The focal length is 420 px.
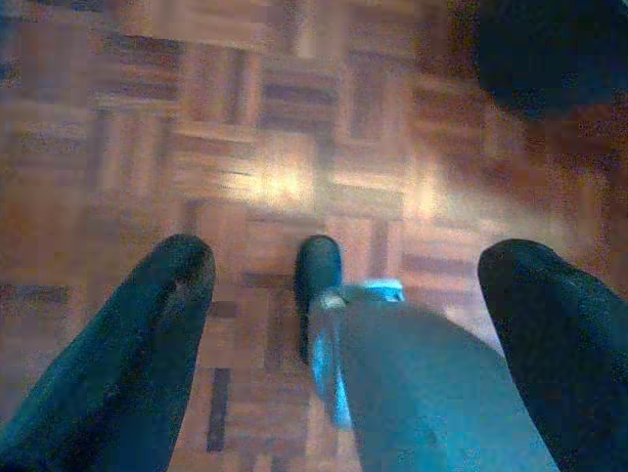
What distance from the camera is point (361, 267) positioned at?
64.9 centimetres

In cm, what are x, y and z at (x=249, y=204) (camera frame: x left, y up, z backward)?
(9.9, 4.8, -63.3)

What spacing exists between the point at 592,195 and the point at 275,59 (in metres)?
0.575

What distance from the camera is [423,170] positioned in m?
0.662

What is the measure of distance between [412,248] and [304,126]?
25.7 cm

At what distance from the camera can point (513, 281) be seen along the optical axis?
0.288 ft

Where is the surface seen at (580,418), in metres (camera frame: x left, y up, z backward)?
(-0.044, -0.030, -0.068)

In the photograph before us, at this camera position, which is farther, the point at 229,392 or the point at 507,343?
the point at 229,392

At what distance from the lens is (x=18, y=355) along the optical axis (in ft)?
1.940

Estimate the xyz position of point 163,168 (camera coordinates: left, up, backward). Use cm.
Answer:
(22.5, 10.1, -62.0)

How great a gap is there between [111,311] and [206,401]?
1.977ft

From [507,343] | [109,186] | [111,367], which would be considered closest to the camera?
[111,367]

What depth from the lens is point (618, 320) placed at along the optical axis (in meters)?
0.065

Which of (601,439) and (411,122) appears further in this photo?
(411,122)

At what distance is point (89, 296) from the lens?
605 millimetres

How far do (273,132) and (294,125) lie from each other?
3.4 cm

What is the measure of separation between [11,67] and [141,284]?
0.711 metres

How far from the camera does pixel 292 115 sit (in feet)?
2.108

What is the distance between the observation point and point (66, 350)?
0.061 meters

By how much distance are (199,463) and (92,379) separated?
0.644 meters

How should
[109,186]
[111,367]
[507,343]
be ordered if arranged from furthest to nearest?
[109,186] > [507,343] > [111,367]

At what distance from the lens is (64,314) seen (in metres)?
0.600

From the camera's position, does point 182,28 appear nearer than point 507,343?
No
